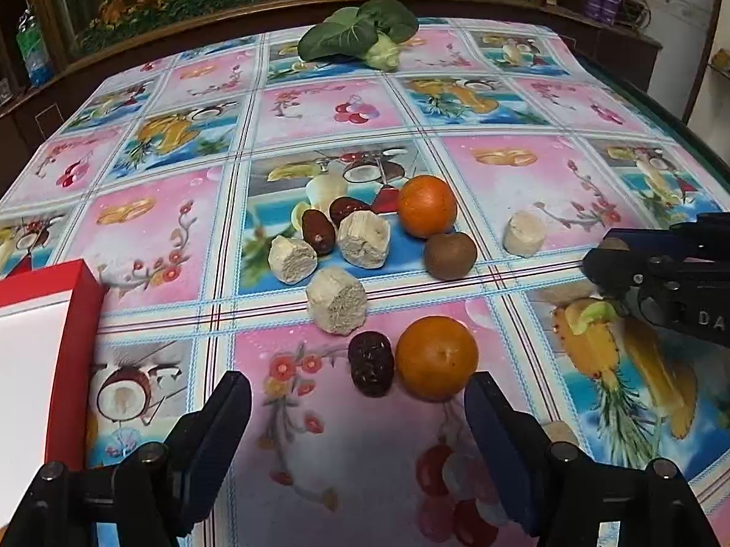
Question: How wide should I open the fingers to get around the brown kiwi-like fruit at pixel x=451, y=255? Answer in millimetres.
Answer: 26mm

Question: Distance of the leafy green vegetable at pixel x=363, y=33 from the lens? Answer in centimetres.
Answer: 35.0cm

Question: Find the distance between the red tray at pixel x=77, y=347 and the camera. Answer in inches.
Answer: 5.6in

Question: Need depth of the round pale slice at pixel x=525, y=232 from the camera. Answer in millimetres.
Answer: 184mm

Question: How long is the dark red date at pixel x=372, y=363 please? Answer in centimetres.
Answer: 2.7cm

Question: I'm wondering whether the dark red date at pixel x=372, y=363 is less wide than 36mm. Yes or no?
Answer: yes

